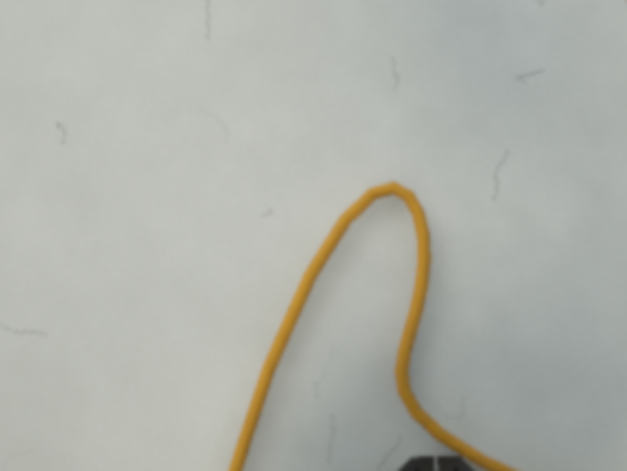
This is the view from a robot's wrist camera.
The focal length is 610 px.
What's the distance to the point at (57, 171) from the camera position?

14.5 cm

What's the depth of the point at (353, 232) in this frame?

14.0 cm

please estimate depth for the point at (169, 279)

14.0 cm

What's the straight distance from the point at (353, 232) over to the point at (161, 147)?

5.1 cm

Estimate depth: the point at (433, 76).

14.4 cm

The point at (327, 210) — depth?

14.1 cm

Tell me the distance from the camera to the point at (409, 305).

13.7 cm

